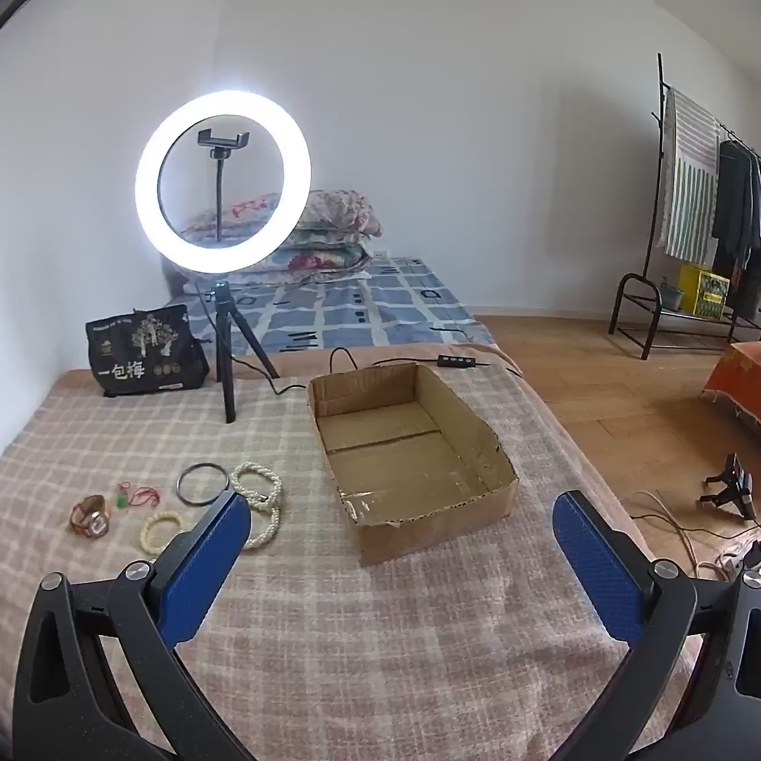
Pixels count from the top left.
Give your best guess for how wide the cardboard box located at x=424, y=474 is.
About 0.186 m.

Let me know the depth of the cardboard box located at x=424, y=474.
About 0.406 m.

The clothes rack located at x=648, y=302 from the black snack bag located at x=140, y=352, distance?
About 2.125 m.

